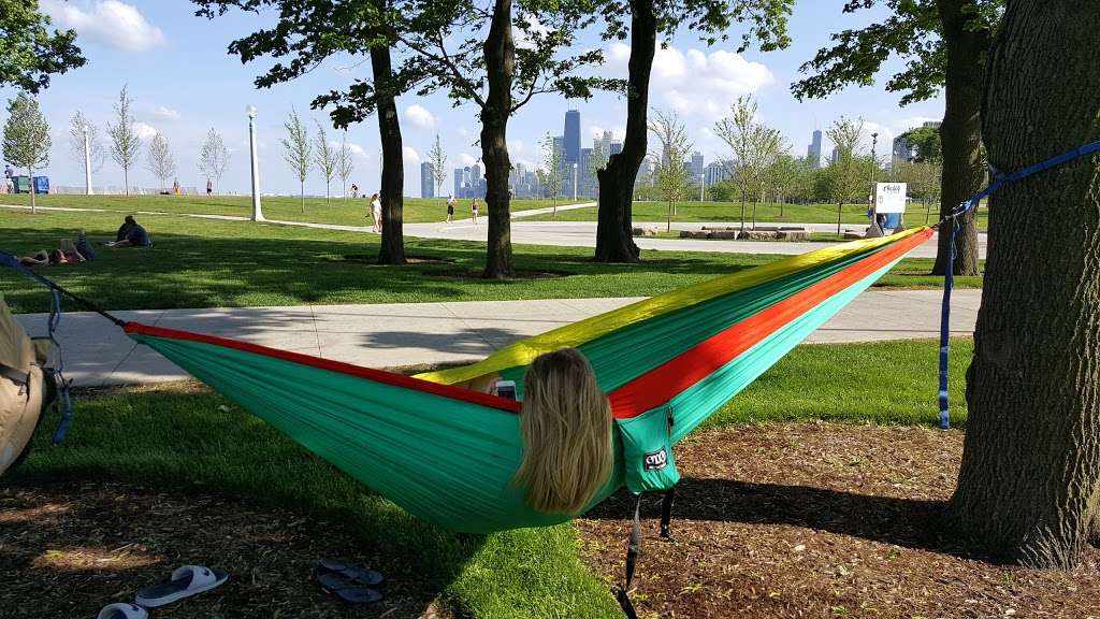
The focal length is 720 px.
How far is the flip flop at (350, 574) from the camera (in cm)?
281.6
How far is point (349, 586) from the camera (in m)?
2.707
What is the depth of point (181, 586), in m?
2.699
